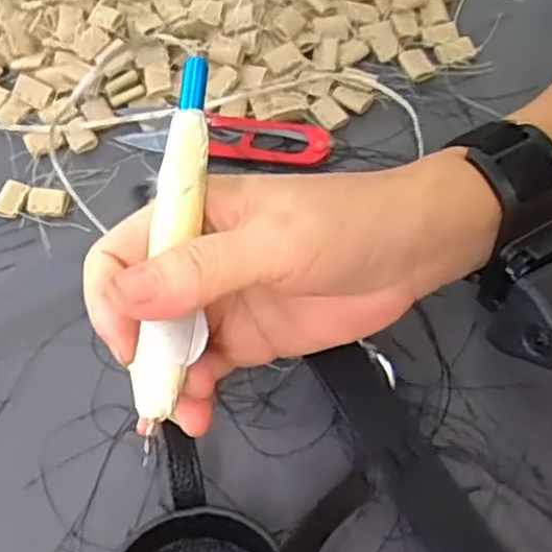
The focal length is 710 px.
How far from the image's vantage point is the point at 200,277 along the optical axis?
21.9 cm

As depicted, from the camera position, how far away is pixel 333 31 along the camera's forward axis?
1.359 ft

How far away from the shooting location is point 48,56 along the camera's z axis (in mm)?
411

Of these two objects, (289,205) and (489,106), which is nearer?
(289,205)

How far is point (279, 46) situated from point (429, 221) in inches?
7.65

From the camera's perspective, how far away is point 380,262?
24.6 centimetres

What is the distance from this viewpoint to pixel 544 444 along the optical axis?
0.303 meters

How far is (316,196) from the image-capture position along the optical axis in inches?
9.59

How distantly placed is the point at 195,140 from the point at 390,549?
18.0 centimetres

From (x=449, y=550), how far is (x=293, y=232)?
0.150m

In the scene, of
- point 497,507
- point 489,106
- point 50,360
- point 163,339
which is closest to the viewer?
point 163,339

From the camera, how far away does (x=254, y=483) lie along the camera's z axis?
12.05 inches

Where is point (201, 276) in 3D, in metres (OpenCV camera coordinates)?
(-0.023, 0.000, 0.219)

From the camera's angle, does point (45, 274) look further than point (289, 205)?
Yes

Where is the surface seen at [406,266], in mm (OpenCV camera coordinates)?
(48, -3, 259)

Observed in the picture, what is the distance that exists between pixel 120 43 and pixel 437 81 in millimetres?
179

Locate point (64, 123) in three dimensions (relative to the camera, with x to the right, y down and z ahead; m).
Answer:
(-0.116, -0.083, 0.396)

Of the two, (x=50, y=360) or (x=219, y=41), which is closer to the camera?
(x=50, y=360)

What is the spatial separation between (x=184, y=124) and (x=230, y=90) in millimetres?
160

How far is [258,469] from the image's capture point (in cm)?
30.8

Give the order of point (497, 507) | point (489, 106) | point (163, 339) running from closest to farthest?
point (163, 339), point (497, 507), point (489, 106)

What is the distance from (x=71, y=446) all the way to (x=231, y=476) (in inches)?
2.93

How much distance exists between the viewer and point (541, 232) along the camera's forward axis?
0.286m
